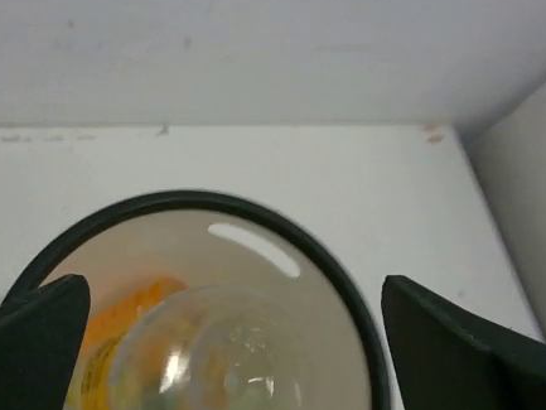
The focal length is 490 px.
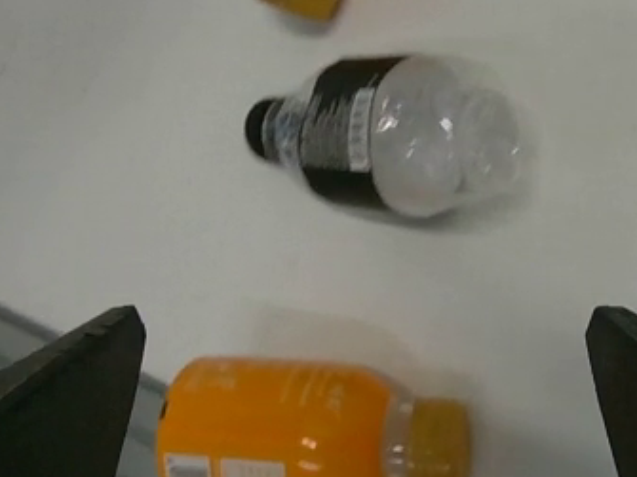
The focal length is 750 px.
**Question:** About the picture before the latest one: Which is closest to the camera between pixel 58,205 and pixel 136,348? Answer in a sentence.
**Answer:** Pixel 136,348 is closest.

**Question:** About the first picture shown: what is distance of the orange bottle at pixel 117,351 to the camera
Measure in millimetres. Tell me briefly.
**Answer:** Approximately 261 millimeters.

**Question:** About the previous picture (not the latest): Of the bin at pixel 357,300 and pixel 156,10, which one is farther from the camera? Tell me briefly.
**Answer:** Looks like pixel 156,10.

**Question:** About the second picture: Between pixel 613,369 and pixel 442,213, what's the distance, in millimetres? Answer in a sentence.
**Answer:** It comes to 194 millimeters.

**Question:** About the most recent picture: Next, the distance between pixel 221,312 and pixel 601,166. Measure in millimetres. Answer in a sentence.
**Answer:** It comes to 201 millimeters.

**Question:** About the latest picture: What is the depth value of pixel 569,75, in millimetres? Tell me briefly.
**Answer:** 297 millimeters from the camera.

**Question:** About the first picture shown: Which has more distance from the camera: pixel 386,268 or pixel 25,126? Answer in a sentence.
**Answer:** It would be pixel 386,268.

